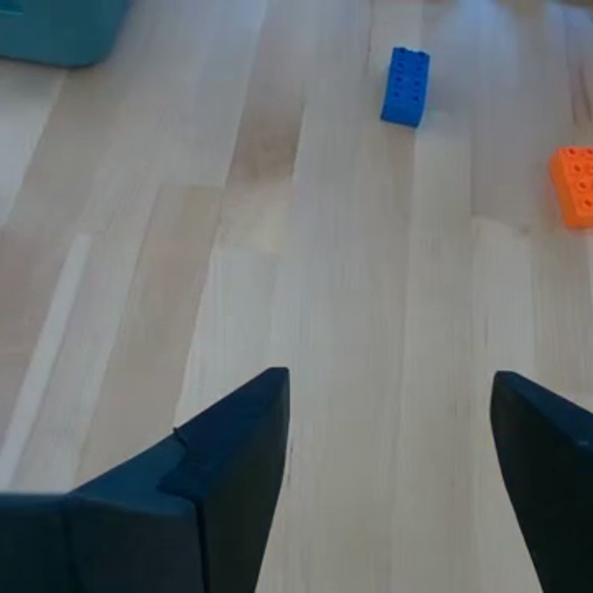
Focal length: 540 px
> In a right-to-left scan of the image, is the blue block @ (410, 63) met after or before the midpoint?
Before
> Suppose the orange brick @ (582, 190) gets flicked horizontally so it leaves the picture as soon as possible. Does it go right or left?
Right
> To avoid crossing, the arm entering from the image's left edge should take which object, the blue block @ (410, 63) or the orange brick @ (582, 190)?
The blue block
